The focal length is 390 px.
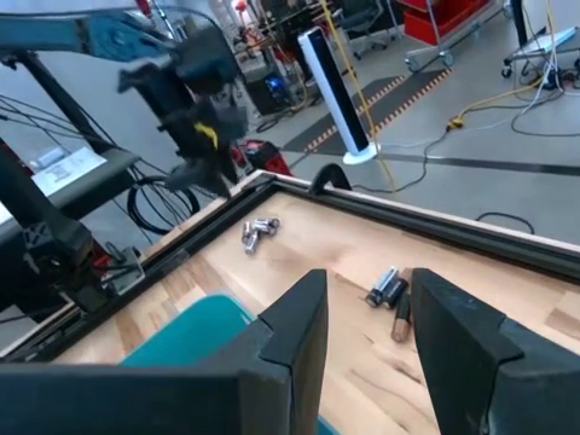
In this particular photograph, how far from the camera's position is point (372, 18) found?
14.678 feet

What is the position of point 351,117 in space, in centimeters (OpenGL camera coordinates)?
(41.7, 67.2, -262.5)

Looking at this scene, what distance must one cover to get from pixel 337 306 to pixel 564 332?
0.217 metres

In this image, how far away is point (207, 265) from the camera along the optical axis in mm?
669

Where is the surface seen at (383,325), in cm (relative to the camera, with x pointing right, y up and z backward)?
(9.2, -10.5, -37.4)

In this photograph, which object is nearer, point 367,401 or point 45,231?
point 367,401

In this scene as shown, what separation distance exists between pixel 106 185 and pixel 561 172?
5.875 feet

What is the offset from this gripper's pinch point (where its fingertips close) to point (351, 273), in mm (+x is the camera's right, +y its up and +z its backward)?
(52, -48, -356)

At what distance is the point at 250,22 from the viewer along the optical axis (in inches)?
168.73

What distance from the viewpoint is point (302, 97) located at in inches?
182.98

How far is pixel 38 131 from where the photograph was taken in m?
1.466

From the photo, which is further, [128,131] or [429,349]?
[128,131]

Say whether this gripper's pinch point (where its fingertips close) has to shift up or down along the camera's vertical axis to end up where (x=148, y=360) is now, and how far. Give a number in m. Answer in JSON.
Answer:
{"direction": "down", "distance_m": 0.123}

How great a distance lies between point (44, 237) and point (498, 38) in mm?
3952

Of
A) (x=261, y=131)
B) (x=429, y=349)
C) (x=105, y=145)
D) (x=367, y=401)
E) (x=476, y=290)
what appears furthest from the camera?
(x=261, y=131)

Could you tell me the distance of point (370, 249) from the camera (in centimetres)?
48.2

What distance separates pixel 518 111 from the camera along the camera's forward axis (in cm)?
225.9

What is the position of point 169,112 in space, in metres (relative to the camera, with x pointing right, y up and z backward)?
(-0.156, 0.137, -0.531)

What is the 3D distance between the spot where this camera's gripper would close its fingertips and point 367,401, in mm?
251

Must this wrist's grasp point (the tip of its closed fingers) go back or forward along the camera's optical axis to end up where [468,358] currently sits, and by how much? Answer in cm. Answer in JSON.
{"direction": "back", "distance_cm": 3.7}

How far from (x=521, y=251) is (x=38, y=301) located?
1046 millimetres

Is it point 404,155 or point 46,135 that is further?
point 404,155

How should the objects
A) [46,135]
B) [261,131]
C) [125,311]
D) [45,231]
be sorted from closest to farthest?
[45,231] → [125,311] → [46,135] → [261,131]

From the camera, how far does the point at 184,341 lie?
0.414 metres

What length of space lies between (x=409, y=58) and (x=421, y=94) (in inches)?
28.46

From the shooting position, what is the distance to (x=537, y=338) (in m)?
0.063

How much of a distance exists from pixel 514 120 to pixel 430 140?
50.9 cm
